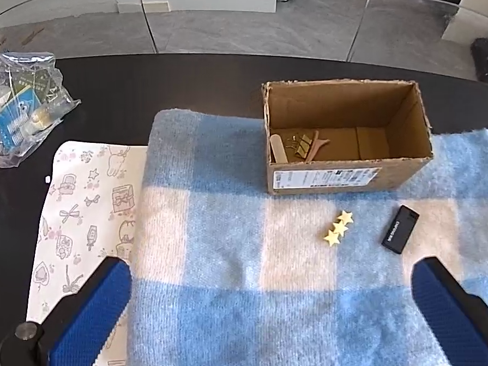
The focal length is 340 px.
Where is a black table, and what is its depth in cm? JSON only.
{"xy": [209, 73], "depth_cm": 59.1}
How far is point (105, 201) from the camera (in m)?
0.484
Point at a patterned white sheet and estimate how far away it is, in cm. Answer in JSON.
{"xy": [83, 214], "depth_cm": 47.2}
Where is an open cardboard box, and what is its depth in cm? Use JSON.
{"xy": [346, 175], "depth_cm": 40.1}
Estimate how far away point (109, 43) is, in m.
1.574
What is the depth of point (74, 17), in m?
1.653
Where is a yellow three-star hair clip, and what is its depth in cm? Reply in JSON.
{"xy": [336, 227], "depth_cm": 44.7}
